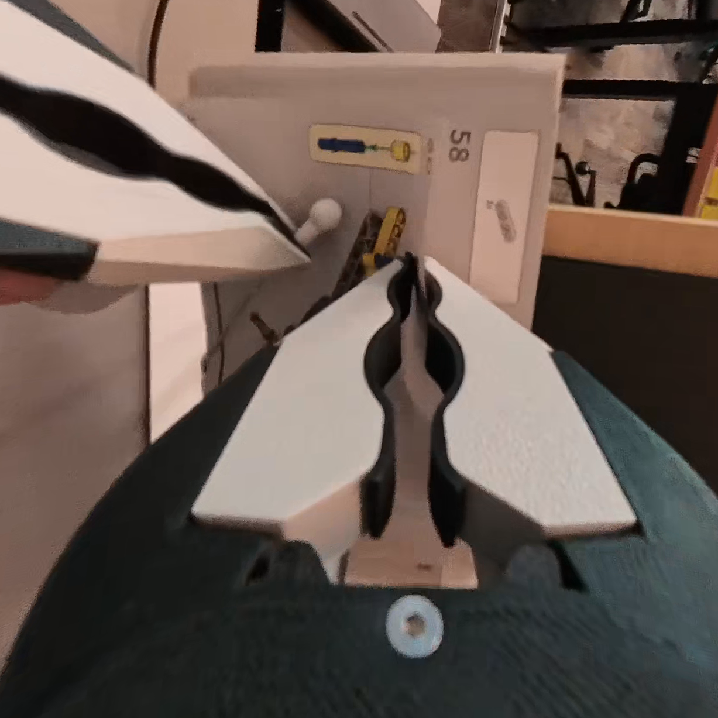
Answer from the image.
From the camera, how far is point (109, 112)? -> Roughly 0.120m.
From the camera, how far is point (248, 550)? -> Roughly 0.067m.
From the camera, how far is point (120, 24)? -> Roughly 0.251m.
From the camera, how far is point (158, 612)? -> Roughly 0.062m.
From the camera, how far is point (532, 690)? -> Roughly 0.048m.
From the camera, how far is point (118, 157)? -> Roughly 0.130m.
